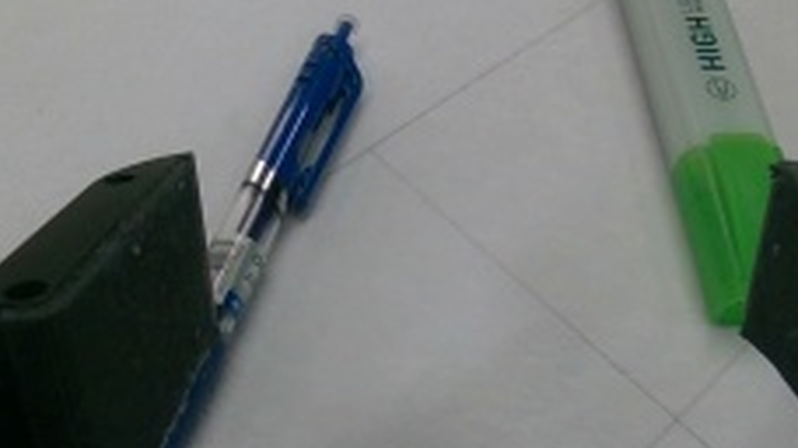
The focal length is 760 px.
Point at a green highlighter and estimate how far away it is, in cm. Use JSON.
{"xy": [722, 152], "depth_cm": 16.4}
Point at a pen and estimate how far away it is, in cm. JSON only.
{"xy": [309, 127], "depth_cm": 17.5}
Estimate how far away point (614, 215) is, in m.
0.170
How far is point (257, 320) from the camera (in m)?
0.154
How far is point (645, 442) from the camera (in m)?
0.141
